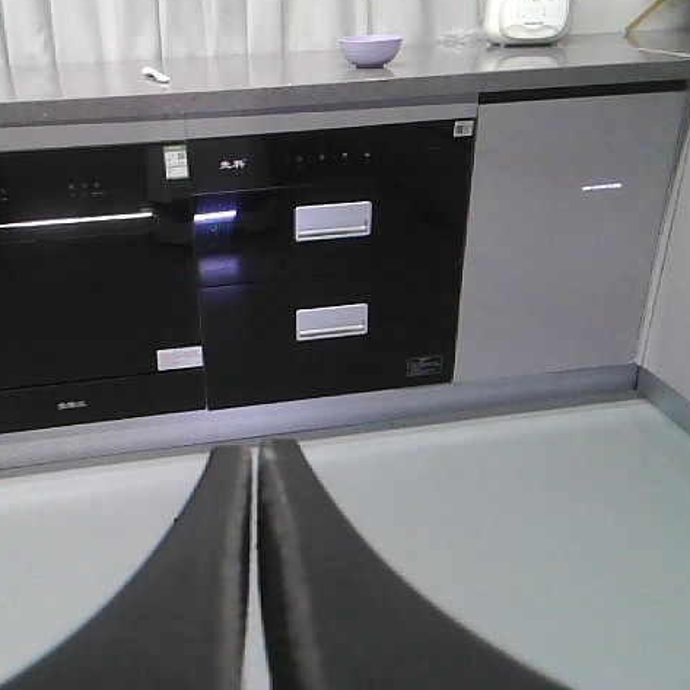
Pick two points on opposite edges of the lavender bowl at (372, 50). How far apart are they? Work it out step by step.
Real span: about 11.3 cm
Edge pixels: (344, 52), (399, 49)
Apparent span = sqrt((399 - 344)^2 + (52 - 49)^2) = 55 px
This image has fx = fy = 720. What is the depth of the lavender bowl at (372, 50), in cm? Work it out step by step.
Depth = focal length * real span / apparent span = 720 * 11.3 / 55 = 147.9 cm
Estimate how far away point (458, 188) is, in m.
1.511
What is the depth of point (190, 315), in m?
1.541
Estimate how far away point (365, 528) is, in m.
1.427
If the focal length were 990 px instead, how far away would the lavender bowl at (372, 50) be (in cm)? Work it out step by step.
Depth = focal length * real span / apparent span = 990 * 11.3 / 55 = 203.4 cm
